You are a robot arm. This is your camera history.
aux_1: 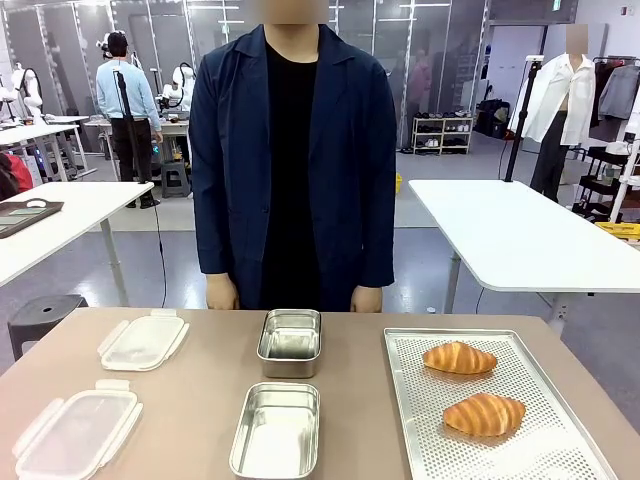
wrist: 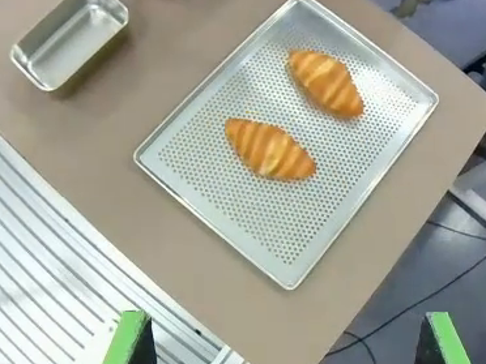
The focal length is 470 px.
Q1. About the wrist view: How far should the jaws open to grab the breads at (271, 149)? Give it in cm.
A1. The span of the breads at (271, 149) from edge to edge is 7.6 cm.

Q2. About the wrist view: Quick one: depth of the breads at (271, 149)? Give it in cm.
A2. The depth at the breads at (271, 149) is 66.2 cm.

